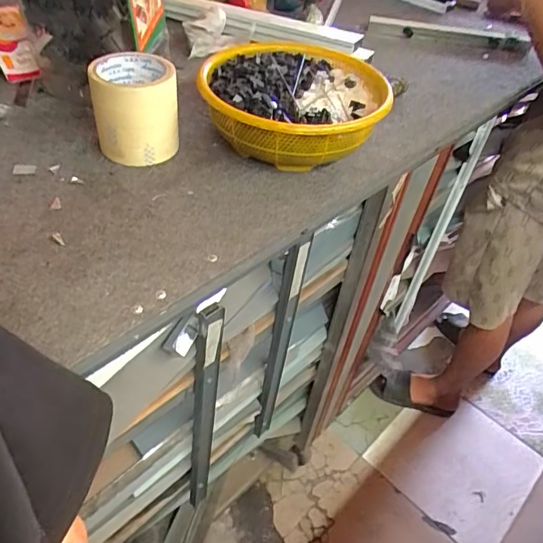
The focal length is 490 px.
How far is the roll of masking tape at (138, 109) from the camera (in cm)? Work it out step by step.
Endpoints: (134, 51), (134, 167)
Actual size ≈ 13.4 cm
Apparent size = 167 - 51 = 116 px
Distance from the camera = focal length * actual size / apparent size = 490 * 13.4 / 116 = 56.6 cm
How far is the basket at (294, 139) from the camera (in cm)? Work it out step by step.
Endpoints: (200, 97), (393, 97)
Actual size ≈ 24.1 cm
Apparent size = 393 - 200 = 193 px
Distance from the camera = focal length * actual size / apparent size = 490 * 24.1 / 193 = 61.2 cm
